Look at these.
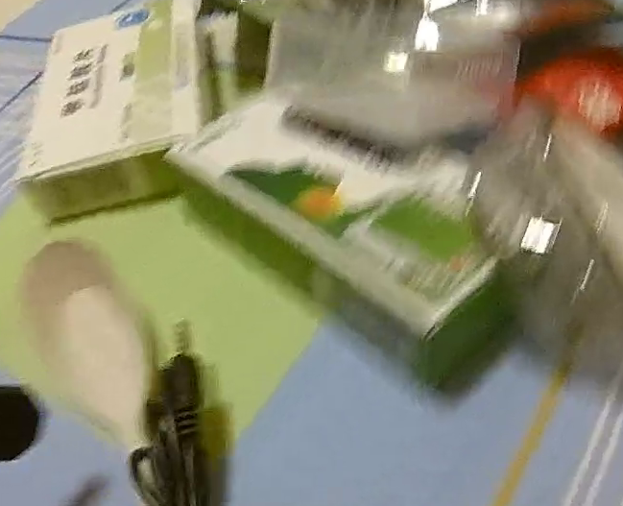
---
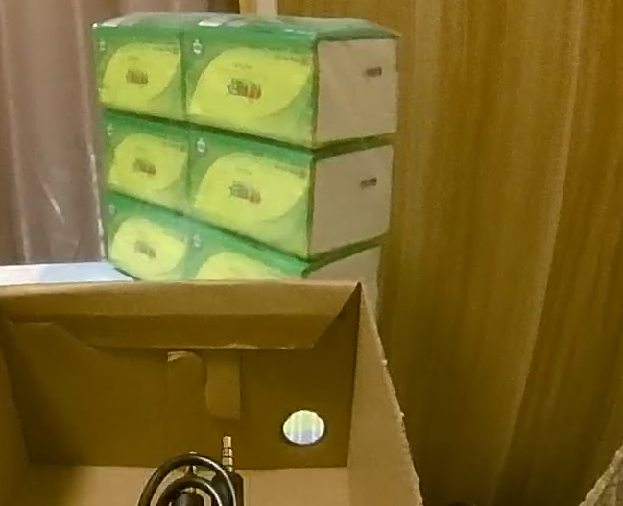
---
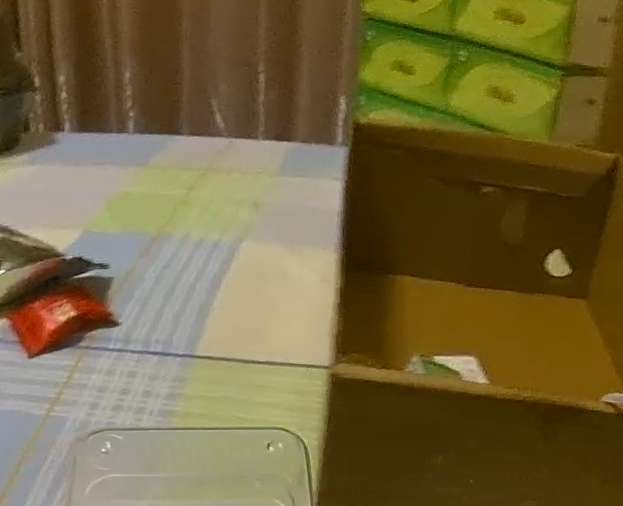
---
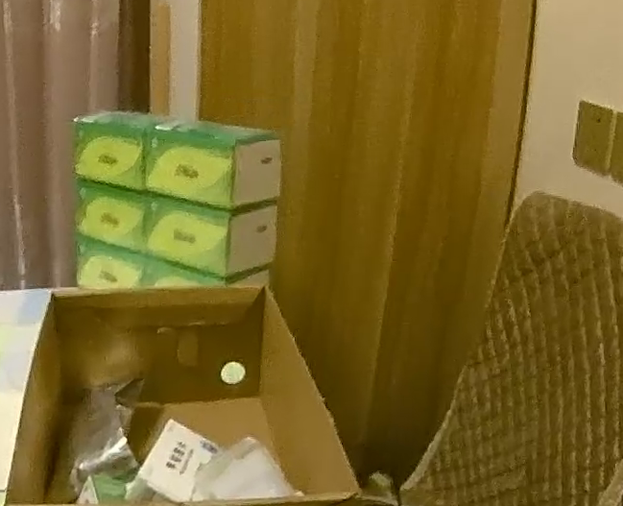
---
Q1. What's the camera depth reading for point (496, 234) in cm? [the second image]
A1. It's 75 cm away.

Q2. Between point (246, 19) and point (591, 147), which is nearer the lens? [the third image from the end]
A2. Going with point (246, 19).

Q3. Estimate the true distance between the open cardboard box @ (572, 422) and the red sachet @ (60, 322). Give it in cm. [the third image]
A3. 35 cm

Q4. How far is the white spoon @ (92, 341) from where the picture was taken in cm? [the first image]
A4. About 21 cm.

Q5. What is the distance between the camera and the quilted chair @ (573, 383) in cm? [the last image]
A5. Approximately 86 cm.

